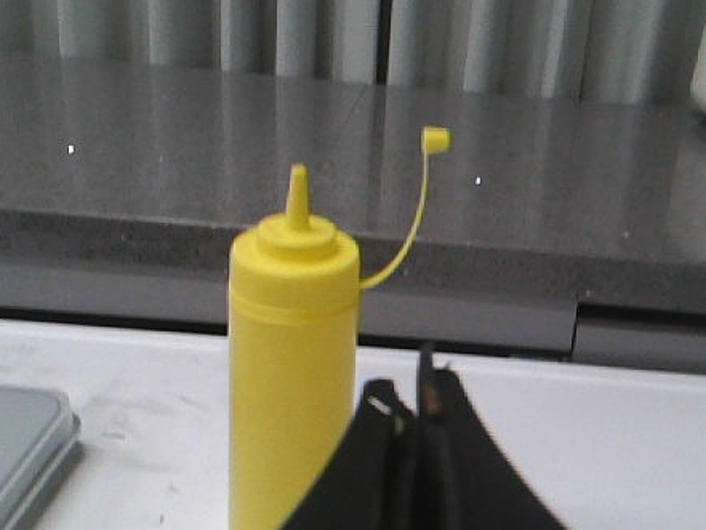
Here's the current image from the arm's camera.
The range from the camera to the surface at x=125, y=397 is 55.5 centimeters.
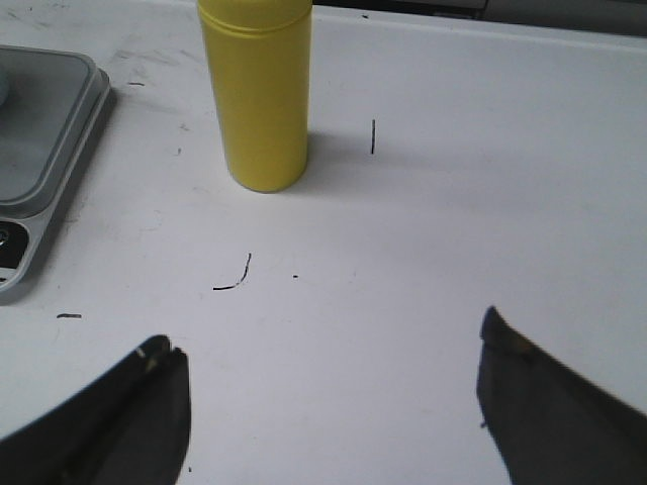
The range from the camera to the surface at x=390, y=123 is 42.9 centimeters.
